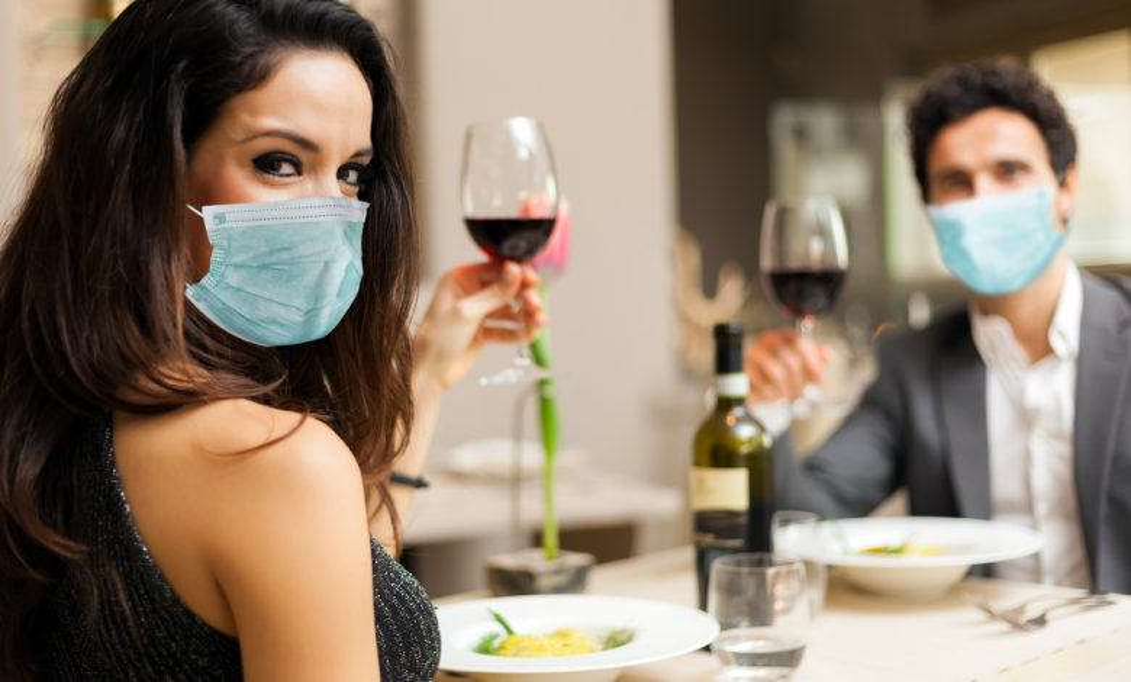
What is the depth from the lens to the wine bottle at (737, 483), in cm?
198.8
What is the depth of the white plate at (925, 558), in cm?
211.2
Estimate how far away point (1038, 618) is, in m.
1.957
